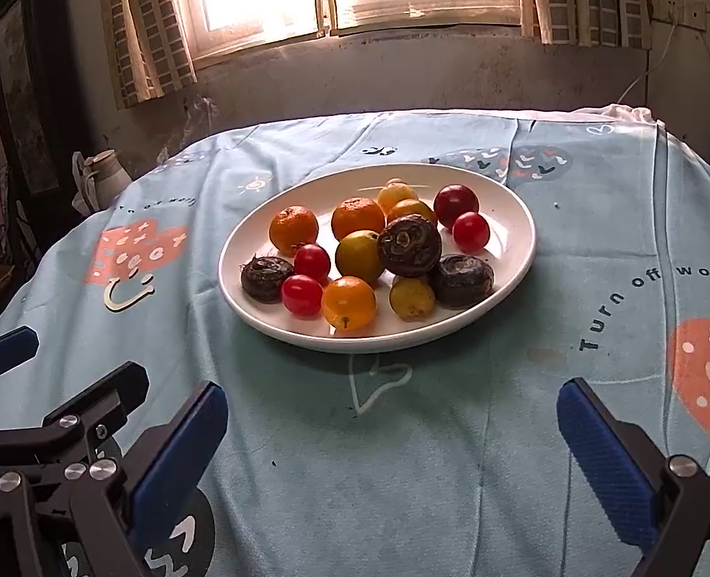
In camera coordinates, pixel (429, 122) has a depth of 581 mm.
In camera coordinates, pixel (471, 347) has a depth of 240 mm.
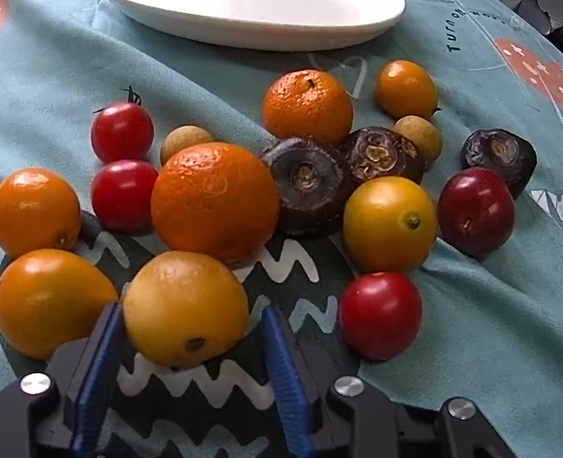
In camera coordinates, pixel (99, 164) has a depth of 167 mm.
In camera coordinates, pixel (61, 308) has a depth of 102 mm.
